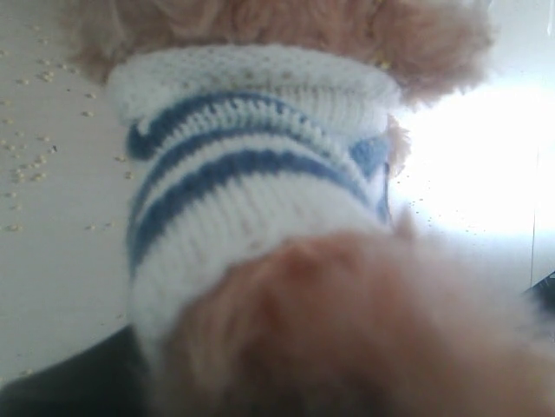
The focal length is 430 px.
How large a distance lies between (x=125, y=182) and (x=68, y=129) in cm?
3.6

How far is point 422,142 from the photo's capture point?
46.5 cm

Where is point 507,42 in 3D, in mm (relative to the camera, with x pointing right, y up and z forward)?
(353, 224, 657)

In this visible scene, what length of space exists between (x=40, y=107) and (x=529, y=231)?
829 mm

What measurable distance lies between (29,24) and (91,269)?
0.357 ft

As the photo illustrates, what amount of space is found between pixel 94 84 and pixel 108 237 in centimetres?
7.2

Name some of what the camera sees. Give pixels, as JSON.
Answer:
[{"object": "fluffy tan teddy bear", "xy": [260, 200]}]

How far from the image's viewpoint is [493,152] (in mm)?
633

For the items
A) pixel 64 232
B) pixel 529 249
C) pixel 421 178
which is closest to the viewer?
pixel 64 232

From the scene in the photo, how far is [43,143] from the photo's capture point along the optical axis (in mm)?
183

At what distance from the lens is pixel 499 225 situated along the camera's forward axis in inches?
26.11

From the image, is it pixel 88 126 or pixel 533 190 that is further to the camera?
pixel 533 190

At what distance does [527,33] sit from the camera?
73.0cm

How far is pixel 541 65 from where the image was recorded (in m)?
0.801

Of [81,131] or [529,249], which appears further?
[529,249]

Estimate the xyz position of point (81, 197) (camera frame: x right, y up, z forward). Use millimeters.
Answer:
(-89, -4, 197)

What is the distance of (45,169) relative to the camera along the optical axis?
185 millimetres

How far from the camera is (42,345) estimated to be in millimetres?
188
